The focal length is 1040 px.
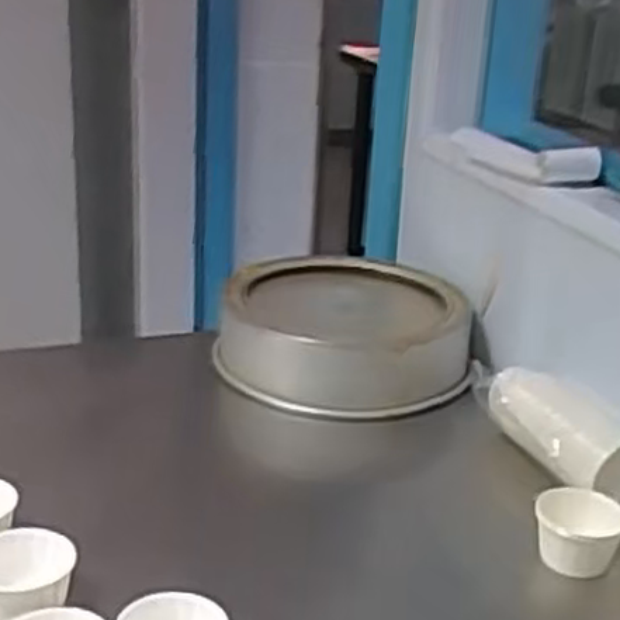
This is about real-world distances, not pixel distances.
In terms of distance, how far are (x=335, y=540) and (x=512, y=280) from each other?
311mm

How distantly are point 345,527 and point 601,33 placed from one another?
5.967 feet

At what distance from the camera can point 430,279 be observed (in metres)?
1.111

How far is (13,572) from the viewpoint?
27.85 inches

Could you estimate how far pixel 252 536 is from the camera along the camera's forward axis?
102.2 cm

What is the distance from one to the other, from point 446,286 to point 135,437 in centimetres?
35.9

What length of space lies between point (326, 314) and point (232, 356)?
0.108m

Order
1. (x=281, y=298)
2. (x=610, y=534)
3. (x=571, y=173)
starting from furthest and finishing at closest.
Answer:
(x=281, y=298), (x=571, y=173), (x=610, y=534)

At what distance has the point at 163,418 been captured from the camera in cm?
100.8

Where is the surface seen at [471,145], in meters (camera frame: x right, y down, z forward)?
(0.163, -0.166, 1.045)

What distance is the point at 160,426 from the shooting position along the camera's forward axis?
101.0 cm

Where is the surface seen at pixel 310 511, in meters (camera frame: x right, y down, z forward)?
(0.000, 0.196, 1.008)

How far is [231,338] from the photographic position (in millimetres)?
974

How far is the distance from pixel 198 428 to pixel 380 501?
18.9 cm

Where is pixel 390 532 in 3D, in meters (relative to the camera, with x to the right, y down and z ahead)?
(0.078, 0.216, 0.999)

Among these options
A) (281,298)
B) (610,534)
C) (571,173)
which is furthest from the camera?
(281,298)

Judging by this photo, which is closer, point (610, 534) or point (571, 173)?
point (610, 534)

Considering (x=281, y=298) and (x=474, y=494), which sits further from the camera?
(x=281, y=298)

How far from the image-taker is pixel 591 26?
246.9 cm

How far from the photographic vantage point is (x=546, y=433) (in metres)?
0.844

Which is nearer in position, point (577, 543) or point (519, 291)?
point (577, 543)

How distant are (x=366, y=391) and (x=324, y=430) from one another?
0.185 feet

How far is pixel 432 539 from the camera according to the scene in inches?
39.04
